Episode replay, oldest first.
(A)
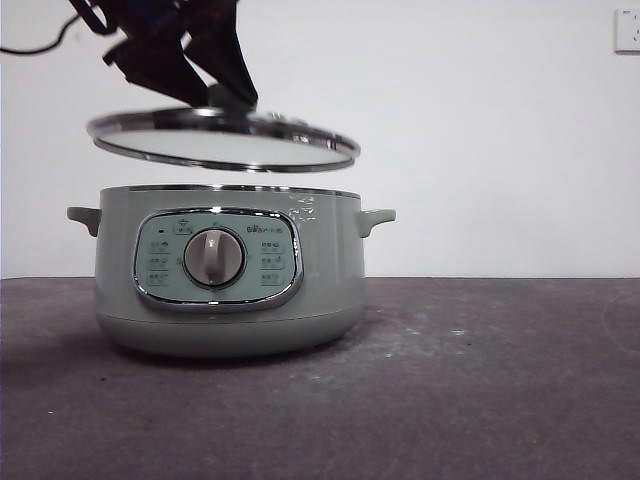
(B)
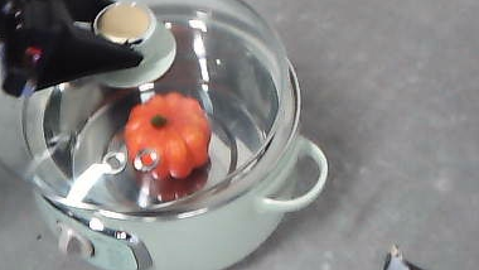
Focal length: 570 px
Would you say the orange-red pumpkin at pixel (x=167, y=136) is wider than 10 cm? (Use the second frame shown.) no
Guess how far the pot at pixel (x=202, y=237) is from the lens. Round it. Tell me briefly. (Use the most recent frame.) Close to 45 cm.
